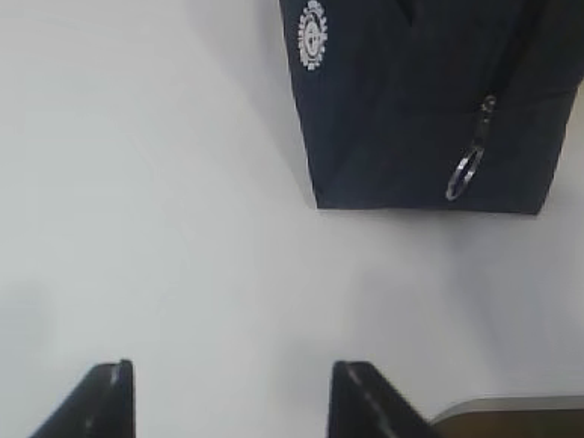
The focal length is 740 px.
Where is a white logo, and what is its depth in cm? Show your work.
Pixel: (314, 37)
Edge pixels: (312, 0), (312, 70)
Size in pixels = 70 - 0 = 70 px
Real size: about 3.6 cm
Depth = focal length * real size / size in pixels = 740 * 3.6 / 70 = 38.1 cm
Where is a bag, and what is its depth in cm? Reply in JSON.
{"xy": [451, 11], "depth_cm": 30.9}
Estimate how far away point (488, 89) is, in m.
0.342
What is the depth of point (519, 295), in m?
0.396
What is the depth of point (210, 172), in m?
0.424
